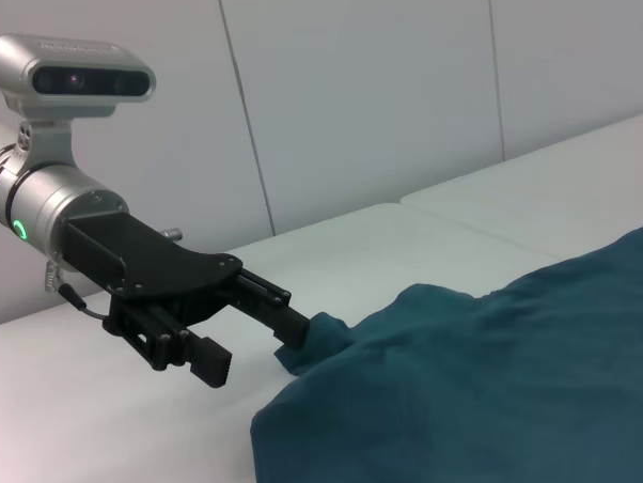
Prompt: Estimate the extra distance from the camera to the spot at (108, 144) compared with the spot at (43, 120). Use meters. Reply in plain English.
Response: The front-to-back separation from the spot at (43, 120) back to the spot at (108, 144) is 0.392 m.

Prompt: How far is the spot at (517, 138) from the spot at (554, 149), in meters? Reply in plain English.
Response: The spot at (554, 149) lies at a distance from the spot at (517, 138) of about 0.061 m.

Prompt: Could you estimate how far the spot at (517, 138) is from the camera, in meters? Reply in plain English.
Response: The spot at (517, 138) appears at a camera distance of 1.031 m.

